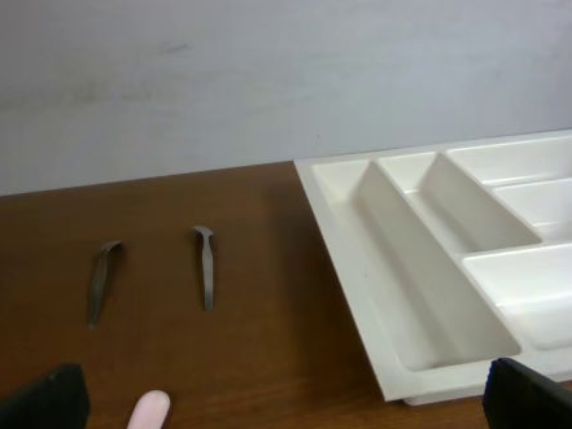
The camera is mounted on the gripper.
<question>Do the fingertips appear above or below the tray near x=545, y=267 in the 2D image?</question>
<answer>In the 2D image, the fingertips are below the tray near x=545, y=267.</answer>
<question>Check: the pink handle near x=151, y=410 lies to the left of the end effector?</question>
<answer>yes</answer>
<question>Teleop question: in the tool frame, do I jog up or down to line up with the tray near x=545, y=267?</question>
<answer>You'd move down.</answer>
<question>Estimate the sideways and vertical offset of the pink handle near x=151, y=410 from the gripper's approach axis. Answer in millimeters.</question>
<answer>Move 90mm to the left and 152mm down.</answer>
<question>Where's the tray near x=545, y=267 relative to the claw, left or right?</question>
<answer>I'd say right.</answer>
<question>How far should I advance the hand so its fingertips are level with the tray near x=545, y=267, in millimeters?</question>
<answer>I'd say 219mm.</answer>
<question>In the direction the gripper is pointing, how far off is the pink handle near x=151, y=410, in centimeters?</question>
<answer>12.5cm ahead.</answer>
